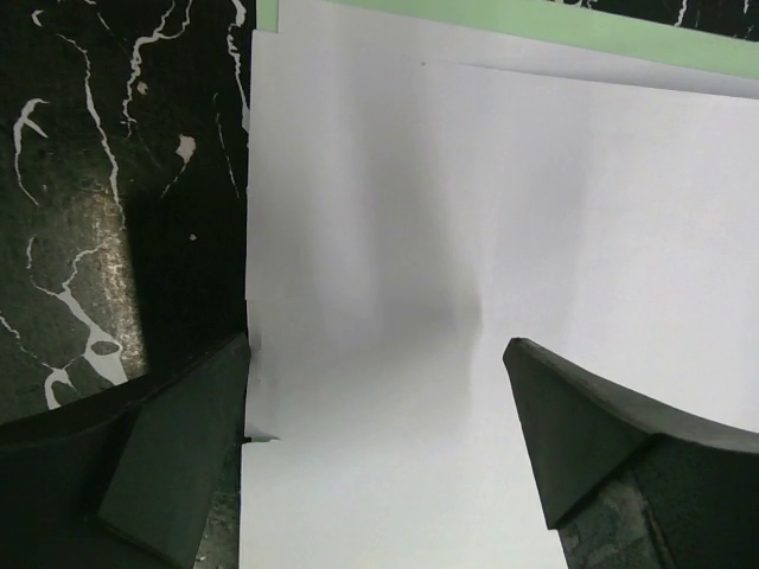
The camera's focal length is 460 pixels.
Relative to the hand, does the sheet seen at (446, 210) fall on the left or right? right
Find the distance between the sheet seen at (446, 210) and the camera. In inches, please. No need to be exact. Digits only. 6
